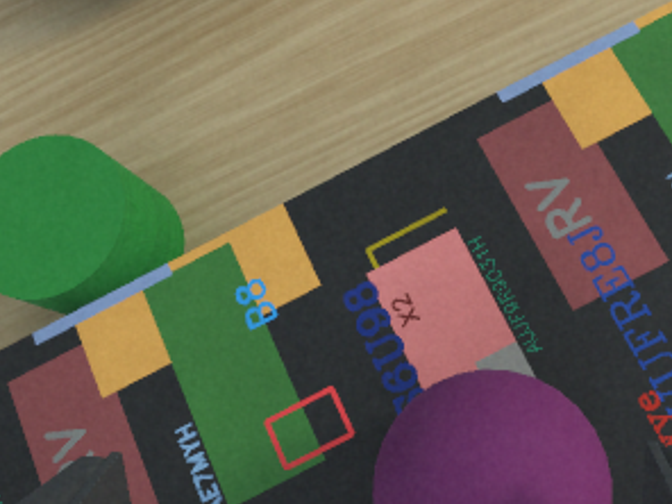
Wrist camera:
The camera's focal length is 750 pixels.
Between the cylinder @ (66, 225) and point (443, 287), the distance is 9 cm.
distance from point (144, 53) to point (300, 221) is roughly 9 cm
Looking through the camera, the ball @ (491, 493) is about 10 cm away.
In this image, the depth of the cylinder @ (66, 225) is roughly 18 cm.
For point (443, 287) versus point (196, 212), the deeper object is point (196, 212).
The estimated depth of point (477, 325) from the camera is 15 cm.
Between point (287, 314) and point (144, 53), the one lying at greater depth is point (144, 53).
